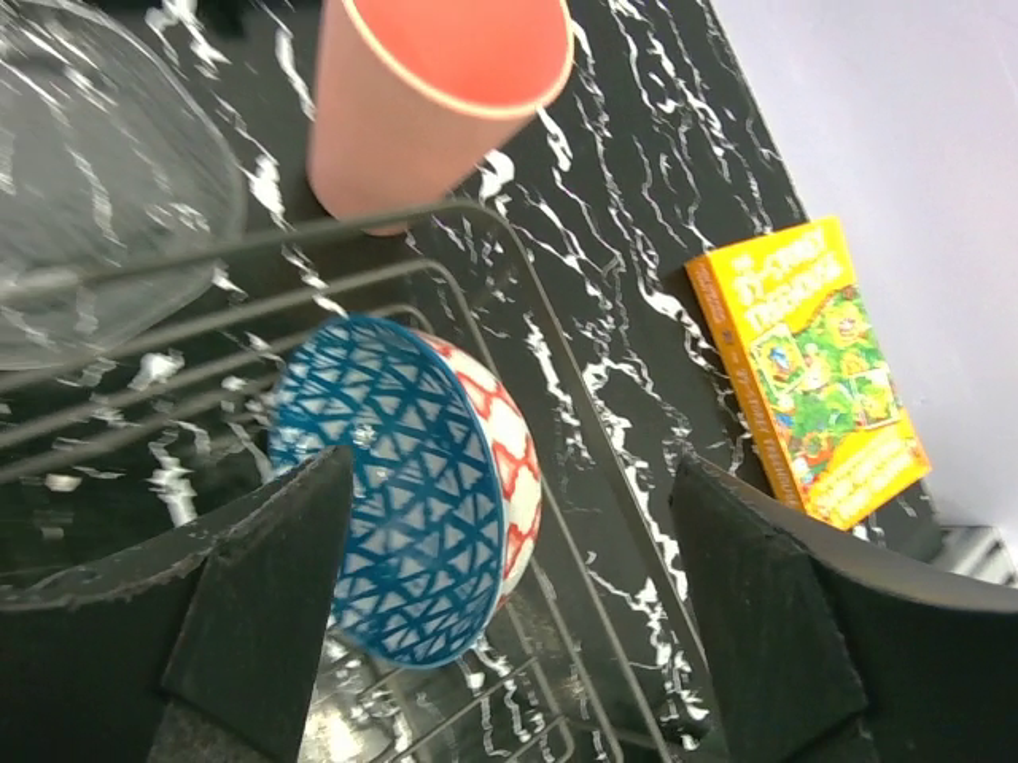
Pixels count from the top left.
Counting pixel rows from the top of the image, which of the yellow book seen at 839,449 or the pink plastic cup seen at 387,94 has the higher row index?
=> The yellow book
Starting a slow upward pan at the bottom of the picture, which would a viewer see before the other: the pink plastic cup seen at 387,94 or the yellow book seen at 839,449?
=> The yellow book
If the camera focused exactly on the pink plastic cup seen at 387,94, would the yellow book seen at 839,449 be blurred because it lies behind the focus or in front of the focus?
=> Behind the focus
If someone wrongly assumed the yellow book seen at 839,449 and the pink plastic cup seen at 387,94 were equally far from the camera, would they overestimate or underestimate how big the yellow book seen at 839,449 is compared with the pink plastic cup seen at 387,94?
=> Underestimate
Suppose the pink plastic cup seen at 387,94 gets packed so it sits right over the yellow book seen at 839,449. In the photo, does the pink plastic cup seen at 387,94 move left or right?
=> Right
